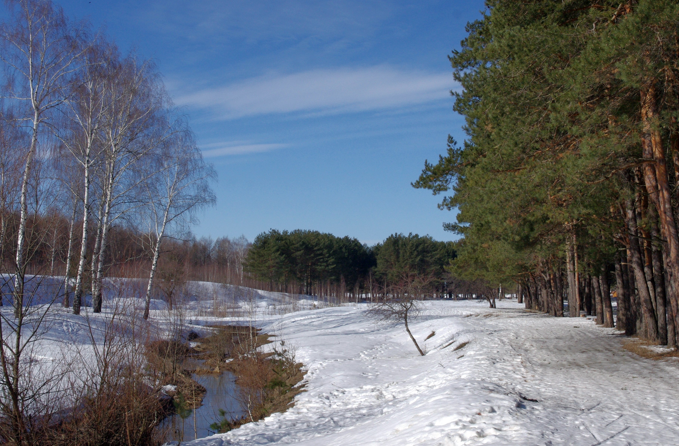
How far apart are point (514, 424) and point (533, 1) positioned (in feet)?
35.2

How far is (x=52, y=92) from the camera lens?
16.2m

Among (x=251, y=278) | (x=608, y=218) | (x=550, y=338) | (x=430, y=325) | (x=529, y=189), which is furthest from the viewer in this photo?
(x=251, y=278)

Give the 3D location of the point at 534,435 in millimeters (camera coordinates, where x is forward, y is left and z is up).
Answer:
(5606, -2159, -2353)

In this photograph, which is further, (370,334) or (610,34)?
(370,334)

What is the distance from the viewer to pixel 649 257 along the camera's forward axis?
14990mm

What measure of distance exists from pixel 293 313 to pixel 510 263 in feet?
57.3

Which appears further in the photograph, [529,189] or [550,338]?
[550,338]

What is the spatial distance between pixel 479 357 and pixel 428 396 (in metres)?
5.29

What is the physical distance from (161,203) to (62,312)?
6932 millimetres

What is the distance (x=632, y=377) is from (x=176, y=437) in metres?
8.92

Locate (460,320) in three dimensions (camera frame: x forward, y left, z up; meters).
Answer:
(23.92, -5.76, -4.66)

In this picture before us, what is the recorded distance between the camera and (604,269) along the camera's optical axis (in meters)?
20.6

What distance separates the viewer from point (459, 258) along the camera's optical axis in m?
26.5

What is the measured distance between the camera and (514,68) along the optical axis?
11293 mm

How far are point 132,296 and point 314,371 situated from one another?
21.7 ft

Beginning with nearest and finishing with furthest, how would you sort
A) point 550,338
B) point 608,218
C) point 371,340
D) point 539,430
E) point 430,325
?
point 539,430
point 608,218
point 550,338
point 371,340
point 430,325

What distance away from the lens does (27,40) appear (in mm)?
15768

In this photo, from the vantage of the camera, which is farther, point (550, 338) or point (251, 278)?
point (251, 278)

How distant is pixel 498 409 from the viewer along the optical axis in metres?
6.78

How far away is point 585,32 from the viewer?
10.7 m

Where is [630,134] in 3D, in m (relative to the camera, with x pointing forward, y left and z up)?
(10.38, -6.01, 1.84)

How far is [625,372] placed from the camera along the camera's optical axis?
33.7ft
